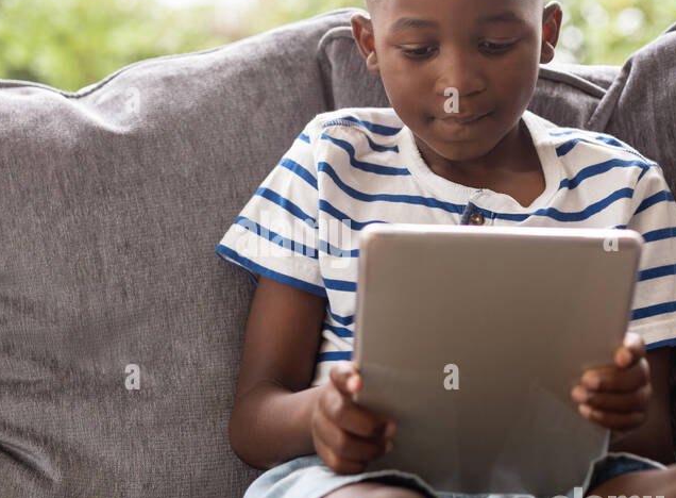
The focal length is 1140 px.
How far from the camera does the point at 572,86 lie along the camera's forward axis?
142cm

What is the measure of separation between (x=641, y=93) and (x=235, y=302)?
1.77ft

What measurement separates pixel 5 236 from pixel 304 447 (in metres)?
0.42

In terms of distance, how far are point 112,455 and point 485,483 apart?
0.44 metres

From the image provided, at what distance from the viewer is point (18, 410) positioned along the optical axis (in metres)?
1.24

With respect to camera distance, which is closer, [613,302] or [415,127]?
[613,302]

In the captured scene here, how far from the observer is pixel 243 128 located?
1.35m

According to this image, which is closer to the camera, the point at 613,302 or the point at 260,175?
the point at 613,302

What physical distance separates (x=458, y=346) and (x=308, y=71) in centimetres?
60

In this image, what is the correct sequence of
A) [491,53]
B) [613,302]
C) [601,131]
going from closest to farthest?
1. [613,302]
2. [491,53]
3. [601,131]

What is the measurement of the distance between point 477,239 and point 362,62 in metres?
0.58

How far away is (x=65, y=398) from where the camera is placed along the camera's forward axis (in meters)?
1.25

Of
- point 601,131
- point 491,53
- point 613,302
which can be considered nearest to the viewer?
point 613,302

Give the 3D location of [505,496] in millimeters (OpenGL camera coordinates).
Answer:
(162, -239, -1100)

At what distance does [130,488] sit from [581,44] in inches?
70.8

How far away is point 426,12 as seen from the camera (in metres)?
1.15

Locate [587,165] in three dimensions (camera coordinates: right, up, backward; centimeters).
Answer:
(27, 9, -125)

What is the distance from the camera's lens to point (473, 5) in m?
1.14

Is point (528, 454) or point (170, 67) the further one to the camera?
point (170, 67)

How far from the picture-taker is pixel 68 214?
1.27 metres

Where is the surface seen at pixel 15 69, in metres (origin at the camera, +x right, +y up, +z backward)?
(-0.83, 0.46, -2.94)

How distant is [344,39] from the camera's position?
55.2 inches

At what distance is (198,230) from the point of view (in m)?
1.29
